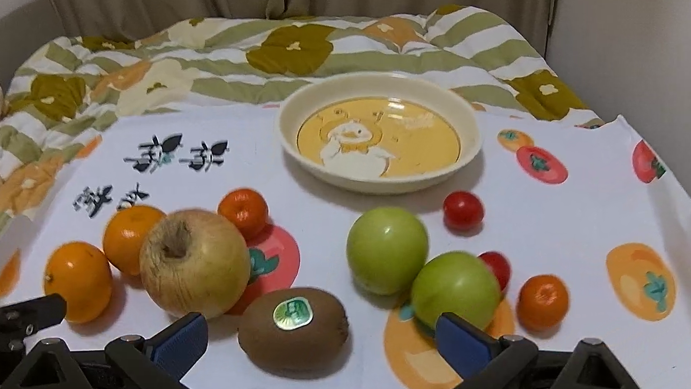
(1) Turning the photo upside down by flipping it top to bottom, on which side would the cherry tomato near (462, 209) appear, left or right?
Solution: right
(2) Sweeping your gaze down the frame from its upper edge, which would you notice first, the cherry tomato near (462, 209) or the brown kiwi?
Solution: the cherry tomato
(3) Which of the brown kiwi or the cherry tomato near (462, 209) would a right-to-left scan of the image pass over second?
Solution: the brown kiwi
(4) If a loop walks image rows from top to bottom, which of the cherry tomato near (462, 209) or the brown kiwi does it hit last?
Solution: the brown kiwi
